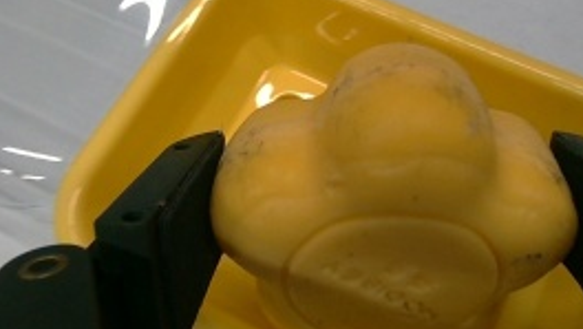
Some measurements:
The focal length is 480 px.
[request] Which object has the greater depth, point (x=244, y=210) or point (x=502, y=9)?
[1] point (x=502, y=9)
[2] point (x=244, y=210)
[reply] [1]
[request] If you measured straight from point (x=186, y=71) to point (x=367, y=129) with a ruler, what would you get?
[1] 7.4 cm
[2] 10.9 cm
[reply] [1]
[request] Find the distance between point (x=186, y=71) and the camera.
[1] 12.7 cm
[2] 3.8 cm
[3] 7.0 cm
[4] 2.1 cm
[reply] [1]
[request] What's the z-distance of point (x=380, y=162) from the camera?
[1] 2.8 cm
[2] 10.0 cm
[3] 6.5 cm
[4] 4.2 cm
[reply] [3]
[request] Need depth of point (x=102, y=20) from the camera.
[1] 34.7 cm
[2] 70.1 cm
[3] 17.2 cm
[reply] [3]
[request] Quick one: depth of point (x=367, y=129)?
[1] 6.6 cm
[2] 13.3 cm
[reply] [1]
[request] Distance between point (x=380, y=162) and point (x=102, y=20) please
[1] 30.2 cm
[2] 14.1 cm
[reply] [2]
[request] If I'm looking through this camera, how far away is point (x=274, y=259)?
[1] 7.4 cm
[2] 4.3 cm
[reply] [1]
